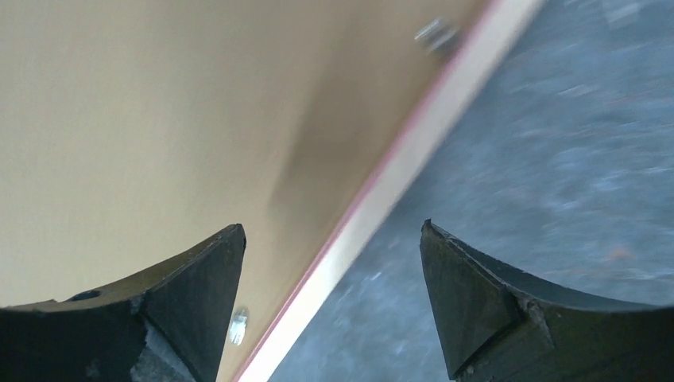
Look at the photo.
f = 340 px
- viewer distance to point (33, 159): 17.2 centimeters
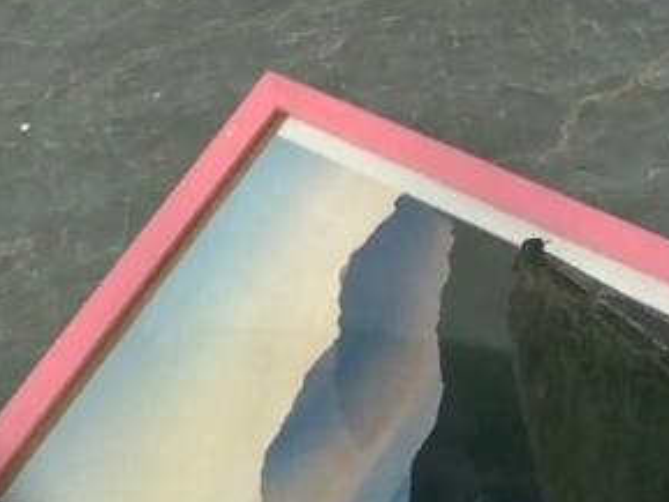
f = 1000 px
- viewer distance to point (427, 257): 57.5 centimeters
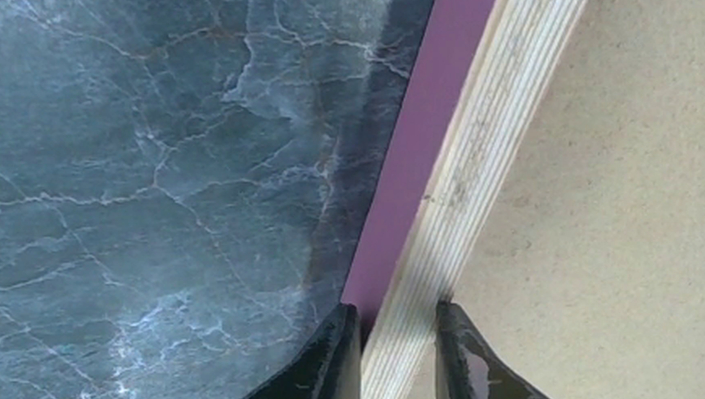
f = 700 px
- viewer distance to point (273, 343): 17.2 centimeters
